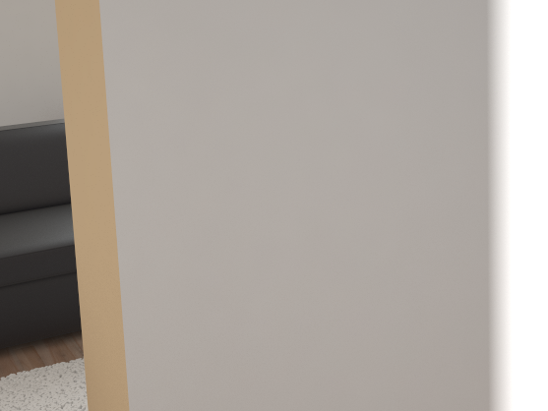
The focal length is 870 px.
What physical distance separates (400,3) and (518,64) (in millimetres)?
283

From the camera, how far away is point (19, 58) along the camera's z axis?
16.4 ft

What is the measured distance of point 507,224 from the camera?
1.62 metres

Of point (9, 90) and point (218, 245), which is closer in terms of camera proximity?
point (218, 245)

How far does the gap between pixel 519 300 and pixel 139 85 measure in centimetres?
86

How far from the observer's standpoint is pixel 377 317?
1.52 m

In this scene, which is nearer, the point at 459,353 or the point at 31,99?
the point at 459,353

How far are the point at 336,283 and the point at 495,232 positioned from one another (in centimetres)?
34

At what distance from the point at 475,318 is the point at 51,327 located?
254 cm

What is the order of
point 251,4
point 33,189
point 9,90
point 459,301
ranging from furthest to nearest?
point 9,90, point 33,189, point 459,301, point 251,4

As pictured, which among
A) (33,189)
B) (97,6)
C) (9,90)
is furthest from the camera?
(9,90)

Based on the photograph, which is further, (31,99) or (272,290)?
(31,99)

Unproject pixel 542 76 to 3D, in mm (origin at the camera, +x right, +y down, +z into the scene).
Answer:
(487, -236, 1581)

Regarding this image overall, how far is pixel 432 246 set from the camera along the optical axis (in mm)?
1543

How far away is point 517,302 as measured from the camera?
5.48 feet

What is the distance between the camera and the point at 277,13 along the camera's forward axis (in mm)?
1299

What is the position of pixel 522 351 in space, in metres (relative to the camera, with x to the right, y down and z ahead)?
(0.47, 0.27, 1.70)

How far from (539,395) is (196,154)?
891 millimetres

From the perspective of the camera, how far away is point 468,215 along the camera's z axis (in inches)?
61.7

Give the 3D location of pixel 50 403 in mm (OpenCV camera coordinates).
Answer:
(-826, 726, 3271)

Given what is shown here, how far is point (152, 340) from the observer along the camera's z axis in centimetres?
133

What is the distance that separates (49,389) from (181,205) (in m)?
2.31

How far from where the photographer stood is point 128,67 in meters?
1.21
